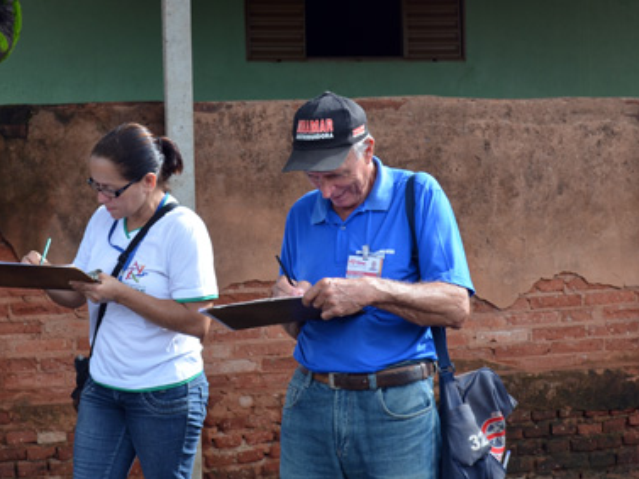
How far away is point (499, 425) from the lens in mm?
2956

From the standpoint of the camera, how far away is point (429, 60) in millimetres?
7851

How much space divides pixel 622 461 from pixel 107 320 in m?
3.55

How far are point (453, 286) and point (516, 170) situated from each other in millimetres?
3064

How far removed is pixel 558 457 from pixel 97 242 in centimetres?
329

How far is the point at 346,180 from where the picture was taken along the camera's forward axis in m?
2.87

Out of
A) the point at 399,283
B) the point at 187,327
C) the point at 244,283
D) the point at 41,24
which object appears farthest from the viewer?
the point at 41,24

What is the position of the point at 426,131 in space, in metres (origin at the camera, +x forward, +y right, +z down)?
(5.59, 0.55, -0.56)

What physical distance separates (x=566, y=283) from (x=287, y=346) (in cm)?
156

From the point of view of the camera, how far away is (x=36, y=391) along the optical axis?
524 centimetres

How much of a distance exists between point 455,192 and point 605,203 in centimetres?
87

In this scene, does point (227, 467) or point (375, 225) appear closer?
point (375, 225)

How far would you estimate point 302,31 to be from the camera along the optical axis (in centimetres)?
766

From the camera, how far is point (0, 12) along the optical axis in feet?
15.2

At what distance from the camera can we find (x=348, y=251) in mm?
2927

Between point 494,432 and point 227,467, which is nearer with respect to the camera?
point 494,432

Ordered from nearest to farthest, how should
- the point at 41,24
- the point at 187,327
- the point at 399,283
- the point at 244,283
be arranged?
the point at 399,283 → the point at 187,327 → the point at 244,283 → the point at 41,24

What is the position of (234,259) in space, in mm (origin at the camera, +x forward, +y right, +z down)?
(5421, -423, 101)

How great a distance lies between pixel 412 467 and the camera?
9.23 ft

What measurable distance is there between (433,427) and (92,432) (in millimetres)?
1174

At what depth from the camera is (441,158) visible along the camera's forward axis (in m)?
5.62

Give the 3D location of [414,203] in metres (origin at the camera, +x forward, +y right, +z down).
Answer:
(2.87, 0.25, -0.09)

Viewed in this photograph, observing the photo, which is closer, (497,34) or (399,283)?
(399,283)
